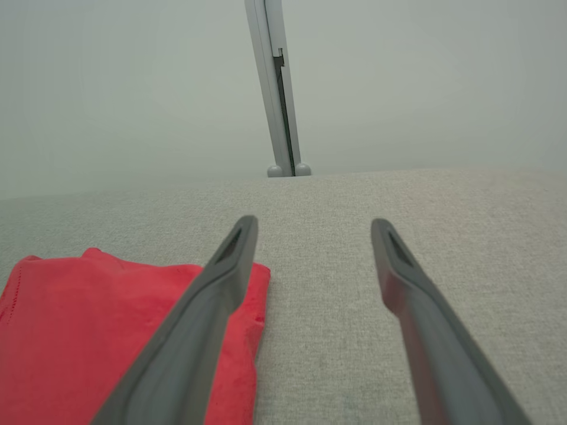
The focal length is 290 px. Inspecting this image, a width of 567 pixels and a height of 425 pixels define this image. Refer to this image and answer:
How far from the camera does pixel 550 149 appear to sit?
0.586m

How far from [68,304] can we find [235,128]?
1.769ft

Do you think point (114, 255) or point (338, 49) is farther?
point (338, 49)

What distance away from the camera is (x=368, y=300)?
0.731ft

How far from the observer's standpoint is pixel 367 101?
0.603m

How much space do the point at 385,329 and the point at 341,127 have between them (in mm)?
530

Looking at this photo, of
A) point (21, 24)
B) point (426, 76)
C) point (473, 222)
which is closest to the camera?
point (473, 222)

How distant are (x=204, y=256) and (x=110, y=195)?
0.273 meters

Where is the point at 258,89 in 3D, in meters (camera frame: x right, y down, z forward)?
(-0.052, -0.267, 0.630)

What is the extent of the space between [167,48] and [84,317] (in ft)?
1.910

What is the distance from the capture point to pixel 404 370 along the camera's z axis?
0.176 m

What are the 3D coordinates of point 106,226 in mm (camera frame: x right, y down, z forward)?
(-219, 18, 382)

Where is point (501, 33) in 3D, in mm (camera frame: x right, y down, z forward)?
(412, -341, 486)

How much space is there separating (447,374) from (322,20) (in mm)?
626

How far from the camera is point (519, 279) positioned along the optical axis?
0.704 ft

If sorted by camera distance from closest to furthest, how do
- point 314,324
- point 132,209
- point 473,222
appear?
1. point 314,324
2. point 473,222
3. point 132,209

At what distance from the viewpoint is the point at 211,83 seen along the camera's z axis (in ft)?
2.093

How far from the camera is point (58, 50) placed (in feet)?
2.130

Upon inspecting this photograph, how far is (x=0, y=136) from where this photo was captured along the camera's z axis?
804 millimetres

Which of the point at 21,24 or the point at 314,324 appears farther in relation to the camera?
the point at 21,24

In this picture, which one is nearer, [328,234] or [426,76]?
[328,234]

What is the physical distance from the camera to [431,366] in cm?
5.9

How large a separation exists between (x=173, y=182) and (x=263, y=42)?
0.427m
